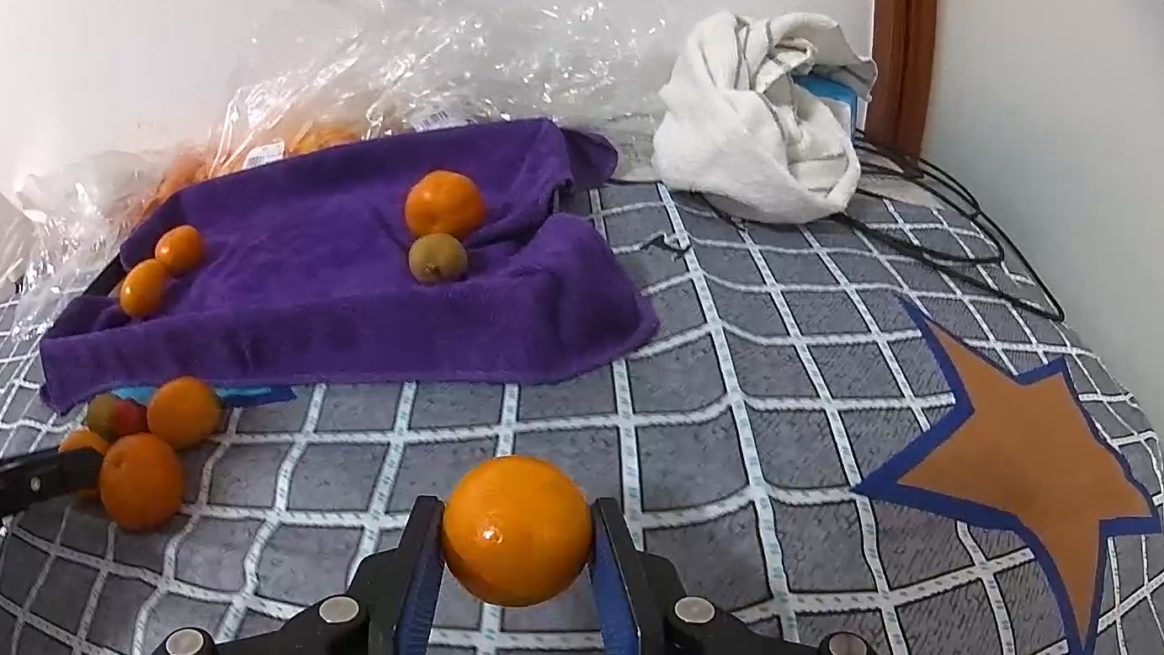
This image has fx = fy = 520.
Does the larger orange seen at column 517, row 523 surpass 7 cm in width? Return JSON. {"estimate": false}
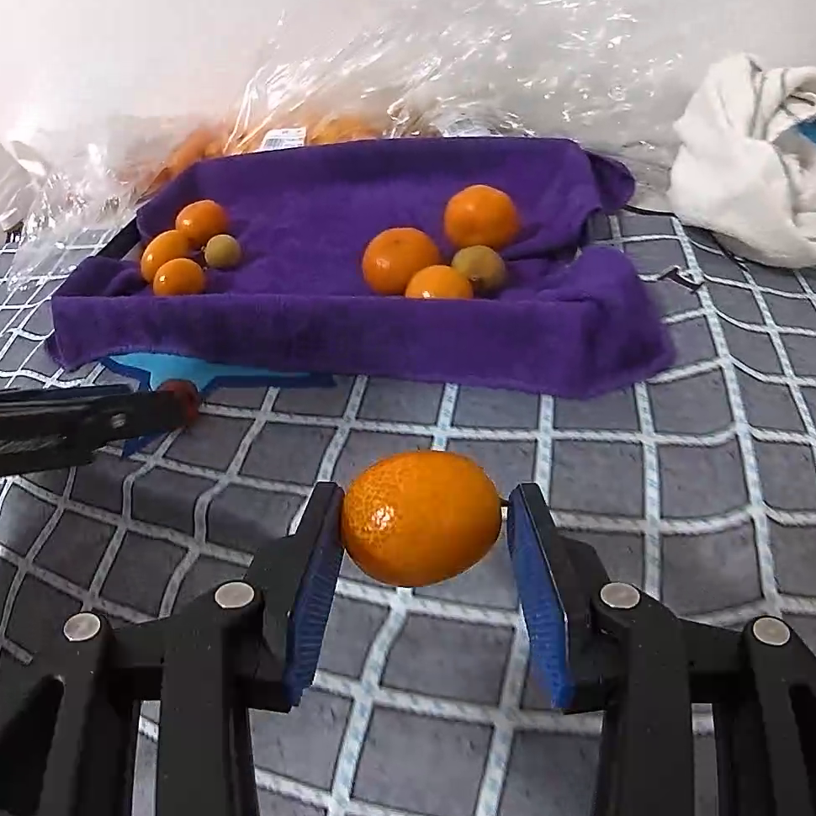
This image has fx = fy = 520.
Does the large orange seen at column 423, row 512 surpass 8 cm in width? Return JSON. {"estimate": false}
